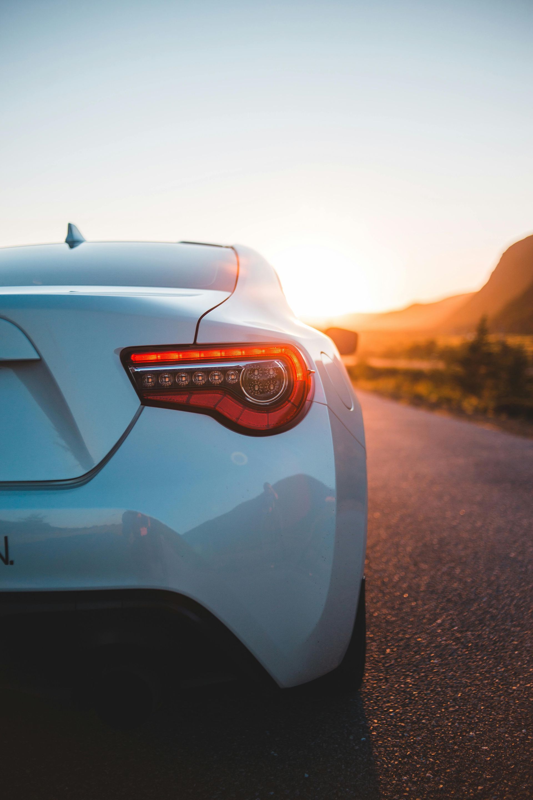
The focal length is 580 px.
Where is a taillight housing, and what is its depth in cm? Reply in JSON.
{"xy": [226, 382], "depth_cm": 121.5}
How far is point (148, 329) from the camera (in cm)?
120.6
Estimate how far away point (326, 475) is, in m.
1.26
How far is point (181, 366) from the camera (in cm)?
120.2
